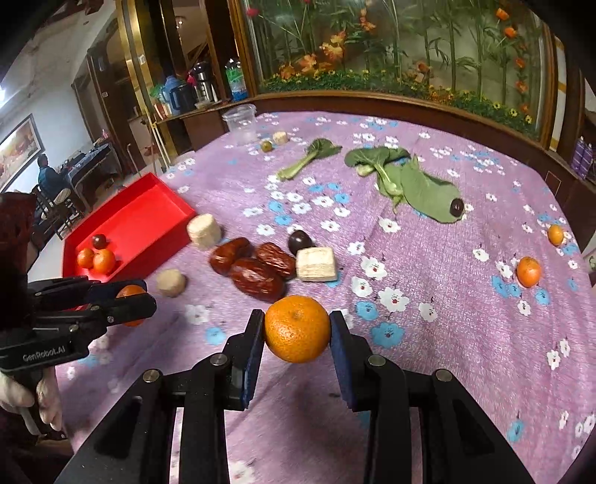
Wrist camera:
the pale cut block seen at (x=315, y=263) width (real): 3.3cm
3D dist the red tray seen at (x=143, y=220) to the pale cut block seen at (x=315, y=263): 30.0cm
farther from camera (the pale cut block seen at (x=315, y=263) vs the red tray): the red tray
